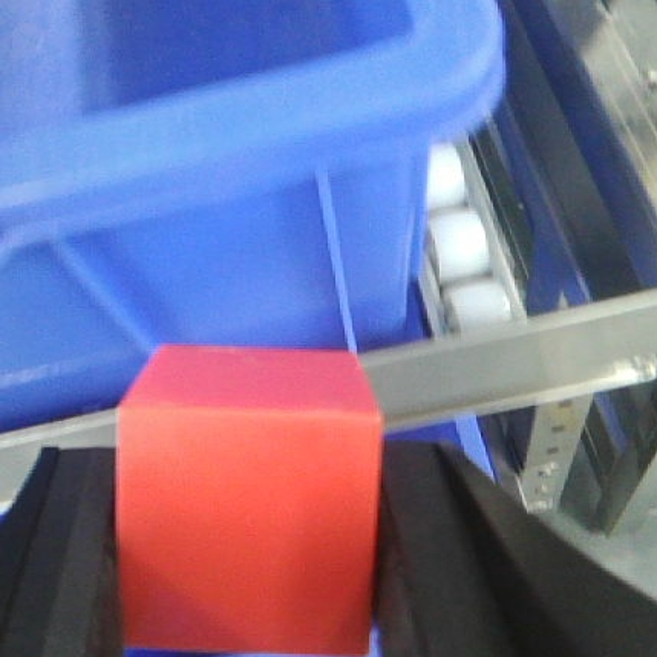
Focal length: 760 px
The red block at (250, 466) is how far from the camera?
around 0.096m
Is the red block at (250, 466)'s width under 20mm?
nope
